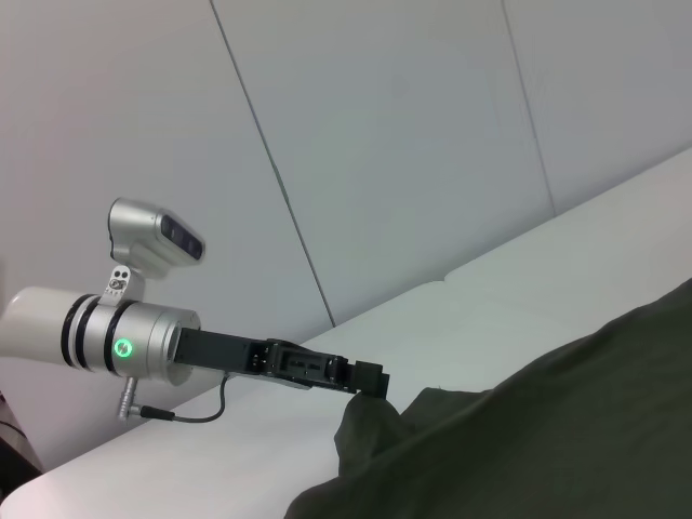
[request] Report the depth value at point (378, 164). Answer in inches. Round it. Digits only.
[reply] 35
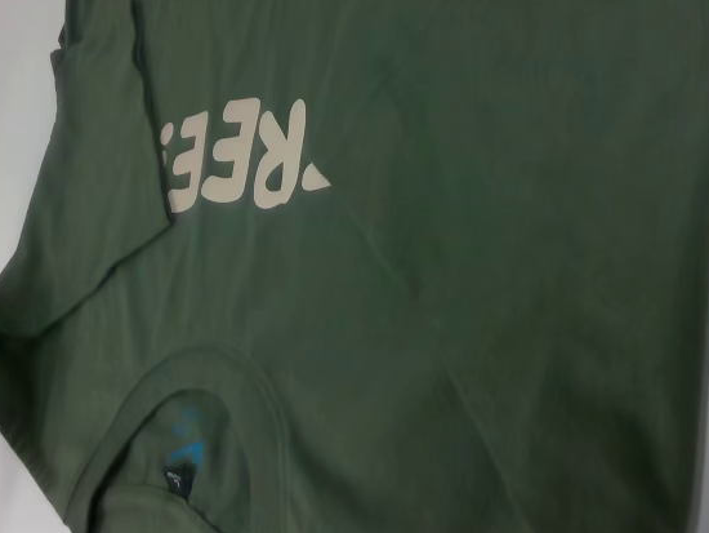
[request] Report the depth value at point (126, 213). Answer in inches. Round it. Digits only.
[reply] 18
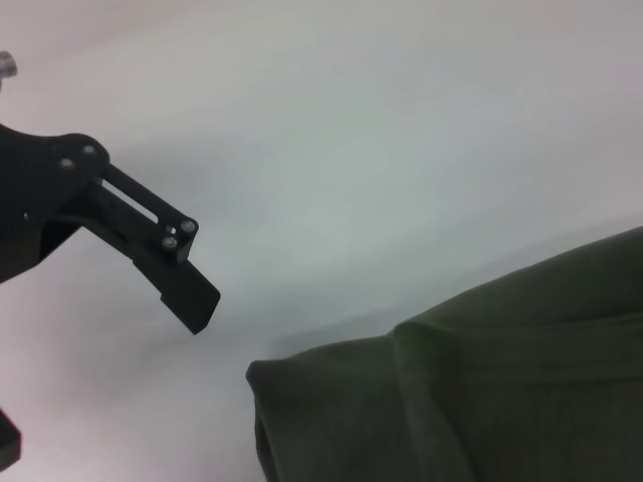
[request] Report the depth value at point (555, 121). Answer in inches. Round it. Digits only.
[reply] 15
